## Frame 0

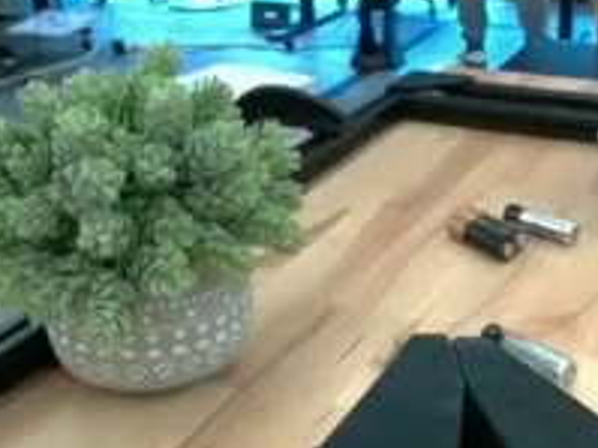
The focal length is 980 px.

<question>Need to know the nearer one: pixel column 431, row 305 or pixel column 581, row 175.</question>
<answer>Between pixel column 431, row 305 and pixel column 581, row 175, the one more in the foreground is pixel column 431, row 305.</answer>
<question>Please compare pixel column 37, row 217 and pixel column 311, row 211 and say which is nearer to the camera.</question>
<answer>Of pixel column 311, row 211 and pixel column 37, row 217, the one nearer the lens is pixel column 37, row 217.</answer>
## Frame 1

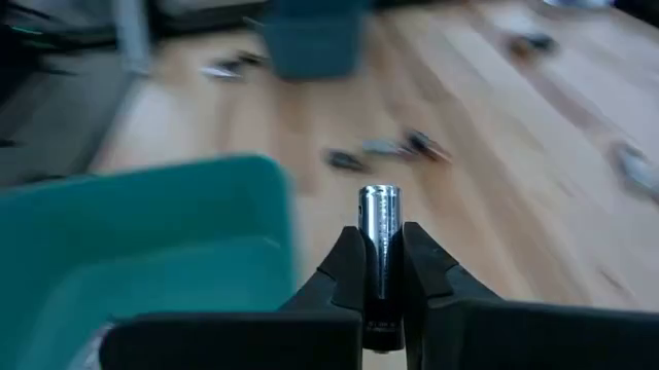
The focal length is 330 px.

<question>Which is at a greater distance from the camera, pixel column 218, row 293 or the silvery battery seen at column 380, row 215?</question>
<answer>Checking pixel column 218, row 293 against the silvery battery seen at column 380, row 215, the farther from the camera turns out to be pixel column 218, row 293.</answer>
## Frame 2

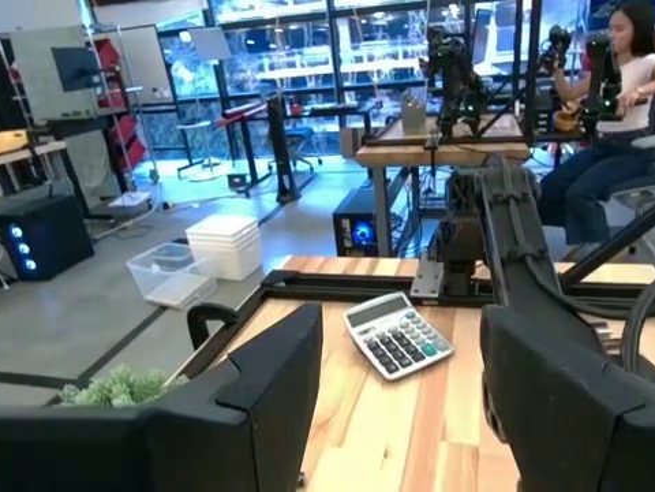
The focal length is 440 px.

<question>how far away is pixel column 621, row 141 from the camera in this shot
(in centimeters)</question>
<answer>Measured from the camera, pixel column 621, row 141 is 220.7 centimeters away.</answer>
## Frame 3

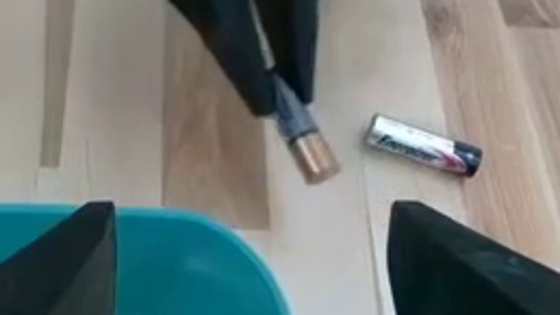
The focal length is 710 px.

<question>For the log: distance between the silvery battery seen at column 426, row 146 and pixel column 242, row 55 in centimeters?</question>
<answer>Between the silvery battery seen at column 426, row 146 and pixel column 242, row 55, the distance is 10.3 centimeters.</answer>
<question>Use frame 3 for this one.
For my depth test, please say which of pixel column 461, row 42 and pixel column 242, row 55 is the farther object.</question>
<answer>Looking at pixel column 461, row 42 and pixel column 242, row 55, the one further back is pixel column 461, row 42.</answer>
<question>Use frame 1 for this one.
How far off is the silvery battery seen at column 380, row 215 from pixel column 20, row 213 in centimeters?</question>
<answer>Taking depth into account, pixel column 20, row 213 and the silvery battery seen at column 380, row 215 are 25.5 centimeters apart.</answer>
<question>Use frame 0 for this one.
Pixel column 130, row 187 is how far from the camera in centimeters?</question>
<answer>From where the picture was taken, pixel column 130, row 187 is about 39.8 centimeters away.</answer>
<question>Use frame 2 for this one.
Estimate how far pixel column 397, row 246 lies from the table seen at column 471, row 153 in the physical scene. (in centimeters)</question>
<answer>Between the table seen at column 471, row 153 and pixel column 397, row 246, the distance is 87.8 centimeters.</answer>
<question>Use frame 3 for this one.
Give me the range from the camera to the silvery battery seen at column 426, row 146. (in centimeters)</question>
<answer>Relative to the camera, the silvery battery seen at column 426, row 146 sits at a depth of 32.2 centimeters.</answer>
